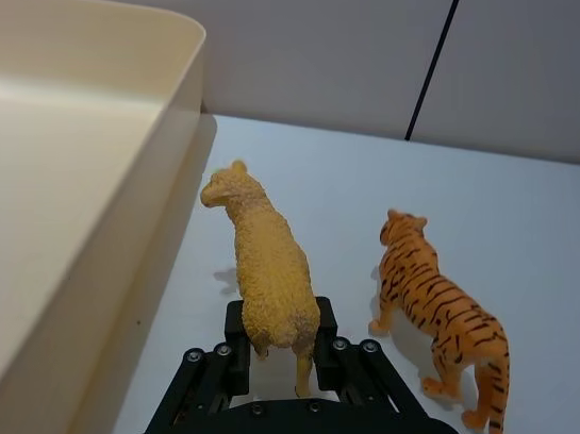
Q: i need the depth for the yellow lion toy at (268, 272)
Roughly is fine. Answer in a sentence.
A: From where the picture was taken, the yellow lion toy at (268, 272) is about 16 cm away.
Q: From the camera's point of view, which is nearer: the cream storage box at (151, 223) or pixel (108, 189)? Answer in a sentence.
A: Measured from the camera, the closer of the cream storage box at (151, 223) and pixel (108, 189) is the cream storage box at (151, 223).
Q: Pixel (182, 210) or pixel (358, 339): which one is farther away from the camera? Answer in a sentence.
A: From the camera's viewpoint, the farther of pixel (182, 210) and pixel (358, 339) is pixel (182, 210).
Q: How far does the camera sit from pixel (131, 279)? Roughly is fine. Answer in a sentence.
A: The range from the camera to pixel (131, 279) is 21 cm.
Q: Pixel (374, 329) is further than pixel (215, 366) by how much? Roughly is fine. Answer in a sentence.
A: From the camera, pixel (374, 329) is more distant than pixel (215, 366) by 7 cm.
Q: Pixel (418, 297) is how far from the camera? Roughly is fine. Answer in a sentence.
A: Pixel (418, 297) lies at roughly 18 cm from the camera.
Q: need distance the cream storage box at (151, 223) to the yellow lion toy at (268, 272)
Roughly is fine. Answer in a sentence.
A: The 3D distance between the cream storage box at (151, 223) and the yellow lion toy at (268, 272) comes to 10 cm.
